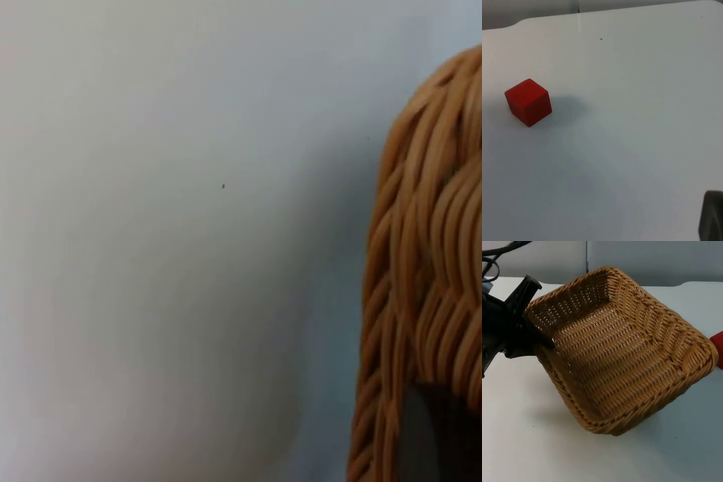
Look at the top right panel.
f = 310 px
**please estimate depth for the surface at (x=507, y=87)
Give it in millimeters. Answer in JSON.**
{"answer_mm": 577}

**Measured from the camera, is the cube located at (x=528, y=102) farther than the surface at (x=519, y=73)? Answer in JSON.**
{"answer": false}

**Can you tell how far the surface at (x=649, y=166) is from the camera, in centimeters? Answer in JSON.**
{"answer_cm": 45.4}

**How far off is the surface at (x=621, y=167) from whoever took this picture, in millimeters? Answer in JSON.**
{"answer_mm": 453}

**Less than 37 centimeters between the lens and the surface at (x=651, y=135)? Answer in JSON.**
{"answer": false}

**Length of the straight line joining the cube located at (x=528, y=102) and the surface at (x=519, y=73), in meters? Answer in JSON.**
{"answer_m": 0.147}

